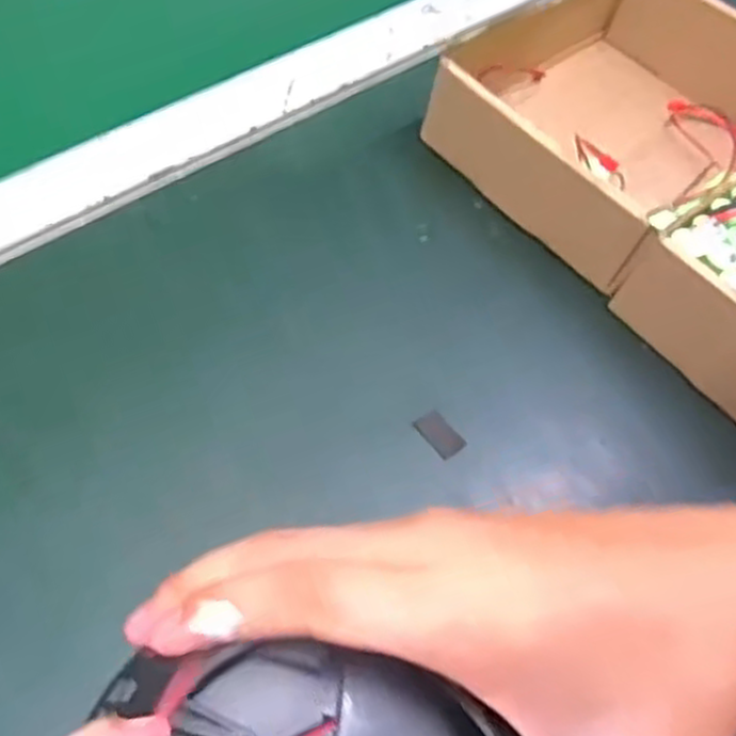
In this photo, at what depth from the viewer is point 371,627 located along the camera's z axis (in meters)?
0.201

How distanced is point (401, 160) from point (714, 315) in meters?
0.163

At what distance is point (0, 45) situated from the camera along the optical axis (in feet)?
2.581

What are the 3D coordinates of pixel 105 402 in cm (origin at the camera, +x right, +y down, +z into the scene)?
(-11.3, 1.4, 32.9)

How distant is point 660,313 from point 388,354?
12.1 centimetres

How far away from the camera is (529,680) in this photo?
8.09 inches

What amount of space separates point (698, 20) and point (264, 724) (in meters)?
0.432

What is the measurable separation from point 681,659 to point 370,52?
364mm

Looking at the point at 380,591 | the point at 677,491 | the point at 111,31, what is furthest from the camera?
the point at 111,31

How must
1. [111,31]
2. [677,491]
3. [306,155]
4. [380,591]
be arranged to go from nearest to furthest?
[380,591] < [677,491] < [306,155] < [111,31]

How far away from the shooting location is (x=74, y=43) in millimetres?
819

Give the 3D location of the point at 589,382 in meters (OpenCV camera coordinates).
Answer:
(0.095, 0.003, 0.378)

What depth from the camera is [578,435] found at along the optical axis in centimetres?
36.3

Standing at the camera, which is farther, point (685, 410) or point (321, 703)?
point (685, 410)

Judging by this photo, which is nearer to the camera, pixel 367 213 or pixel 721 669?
pixel 721 669

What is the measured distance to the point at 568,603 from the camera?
20.8 centimetres

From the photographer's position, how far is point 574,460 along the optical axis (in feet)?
1.165

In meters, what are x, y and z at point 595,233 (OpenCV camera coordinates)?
(0.101, -0.064, 0.379)

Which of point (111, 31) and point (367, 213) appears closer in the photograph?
point (367, 213)

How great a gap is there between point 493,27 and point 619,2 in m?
0.117

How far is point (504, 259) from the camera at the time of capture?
0.399 m

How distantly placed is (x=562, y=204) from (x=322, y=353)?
0.437 ft

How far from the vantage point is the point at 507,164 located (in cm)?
39.1
